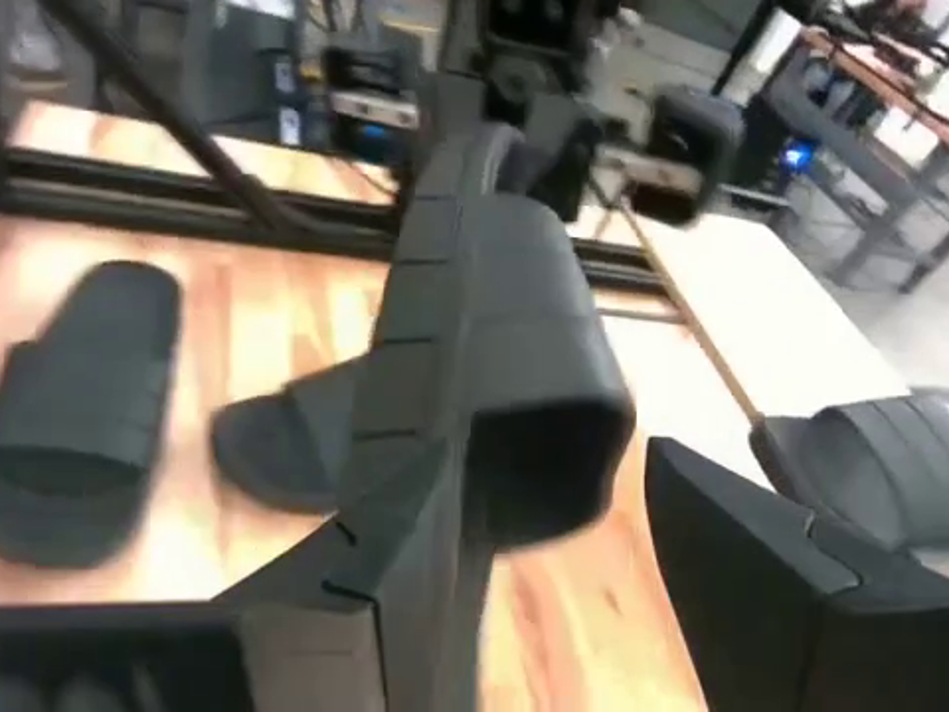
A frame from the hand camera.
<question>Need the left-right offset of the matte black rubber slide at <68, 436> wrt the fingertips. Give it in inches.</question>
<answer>10.1 left</answer>
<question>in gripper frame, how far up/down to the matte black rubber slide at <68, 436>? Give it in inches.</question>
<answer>4.6 down</answer>
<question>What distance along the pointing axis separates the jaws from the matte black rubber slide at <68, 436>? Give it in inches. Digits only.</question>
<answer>8.8</answer>
